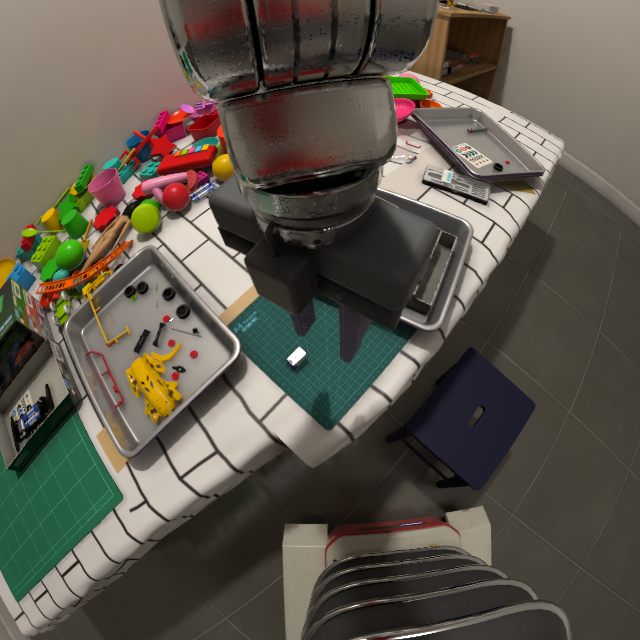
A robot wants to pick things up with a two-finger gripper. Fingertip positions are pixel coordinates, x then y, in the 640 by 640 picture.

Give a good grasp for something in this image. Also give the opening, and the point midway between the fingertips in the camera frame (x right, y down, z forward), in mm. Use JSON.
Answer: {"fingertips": [[123, 300], [151, 281]], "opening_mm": 66, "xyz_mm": [-336, -54, 515]}

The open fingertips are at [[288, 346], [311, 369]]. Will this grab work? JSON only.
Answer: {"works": true}

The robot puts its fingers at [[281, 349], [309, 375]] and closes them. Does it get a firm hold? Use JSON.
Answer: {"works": true}

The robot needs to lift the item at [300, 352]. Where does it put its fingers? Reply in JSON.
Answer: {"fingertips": [[286, 350], [307, 370]]}

